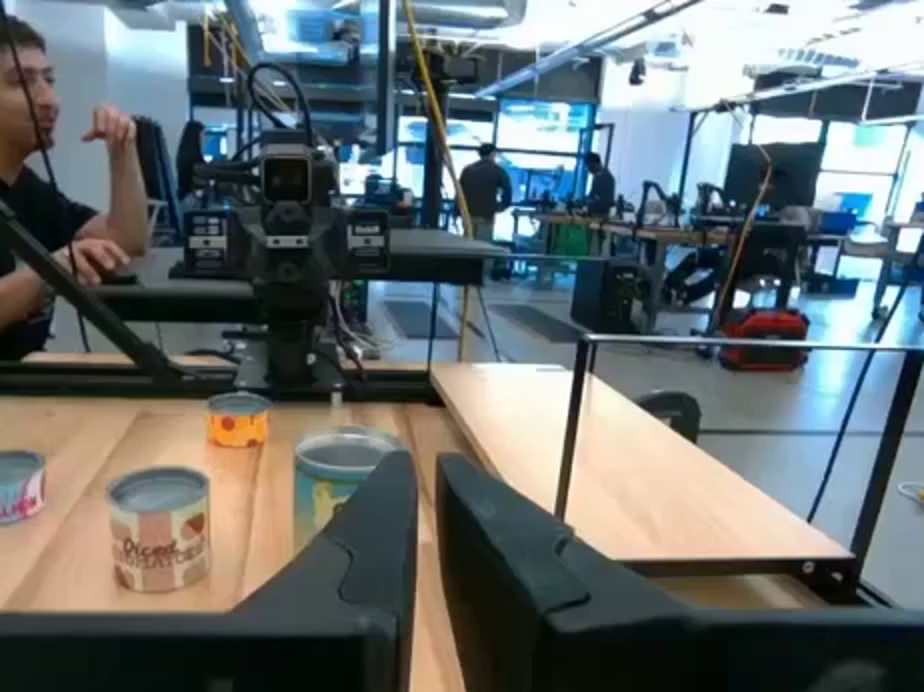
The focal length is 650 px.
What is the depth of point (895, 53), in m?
4.584
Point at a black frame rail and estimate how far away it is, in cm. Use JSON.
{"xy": [831, 577], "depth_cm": 40.0}
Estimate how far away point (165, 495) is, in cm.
41.4
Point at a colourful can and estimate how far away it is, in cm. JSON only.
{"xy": [161, 493], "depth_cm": 41.4}
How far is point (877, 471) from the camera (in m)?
0.387
